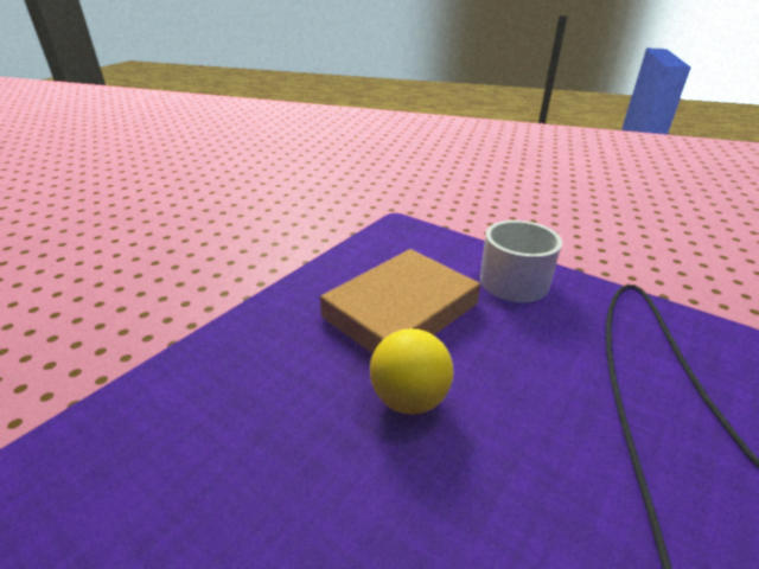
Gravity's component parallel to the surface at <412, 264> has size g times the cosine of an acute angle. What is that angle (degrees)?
90°
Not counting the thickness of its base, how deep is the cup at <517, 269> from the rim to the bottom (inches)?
1.2 inches
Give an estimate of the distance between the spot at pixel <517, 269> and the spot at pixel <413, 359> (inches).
4.6 inches
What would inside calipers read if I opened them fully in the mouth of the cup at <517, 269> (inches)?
1.7 inches
